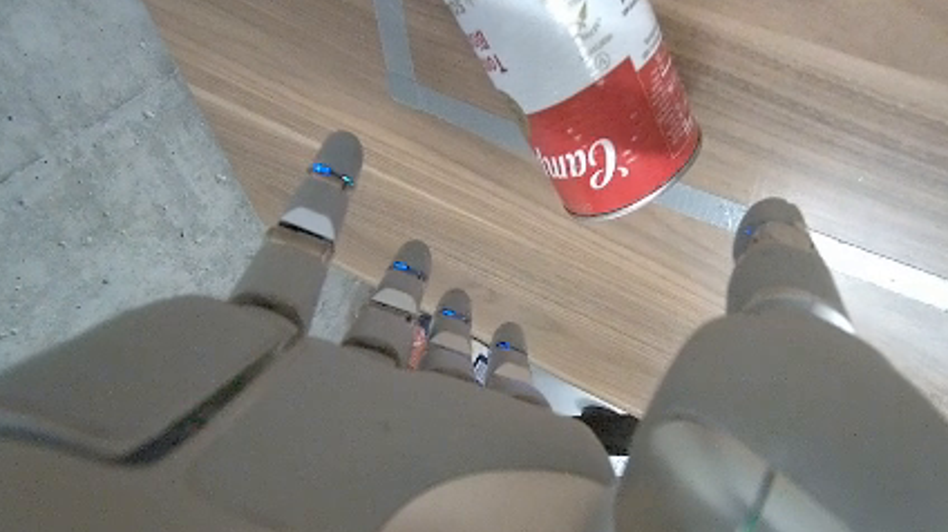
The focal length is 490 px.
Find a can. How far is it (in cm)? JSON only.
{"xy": [546, 1], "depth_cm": 15.9}
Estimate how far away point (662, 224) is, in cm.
28.3
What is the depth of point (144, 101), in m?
0.389
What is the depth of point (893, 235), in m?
0.227
